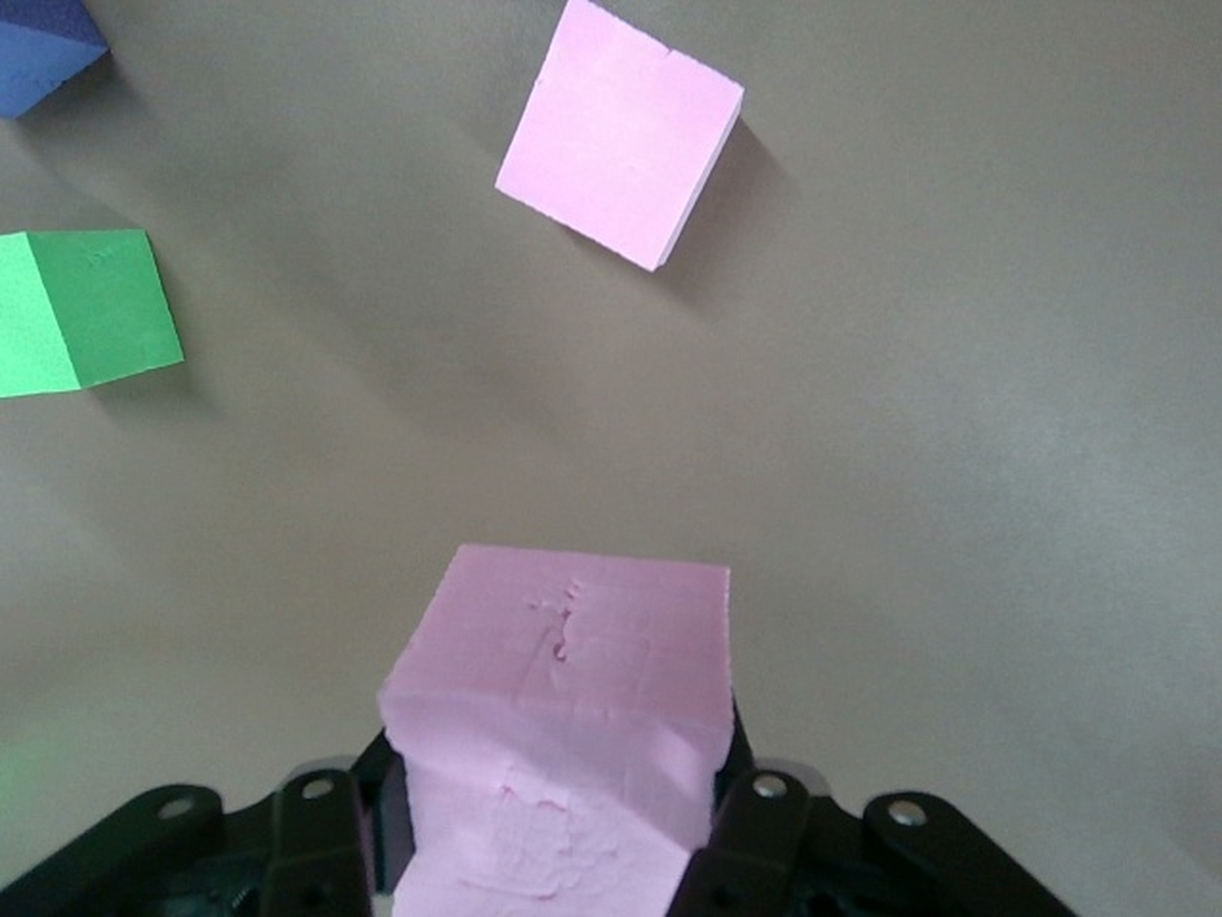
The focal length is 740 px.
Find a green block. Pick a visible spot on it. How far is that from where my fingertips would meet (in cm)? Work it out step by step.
Where the fingertips would meet: at (570, 746), depth ≈ 16.4 cm
Green block: at (86, 308), depth ≈ 29.4 cm
Ahead = object depth − fingertip depth = 29.4 − 16.4 = 13.0 cm
Right of the fingertips ≈ -20.3 cm
Down from the fingertips ≈ -12.6 cm
Distance = √(ahead² + right² + down²) = √(13.0² + (-20.3)² + (-12.6)²) = 27.2 cm
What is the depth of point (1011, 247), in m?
0.282
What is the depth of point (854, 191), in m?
0.284
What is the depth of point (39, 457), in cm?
37.5
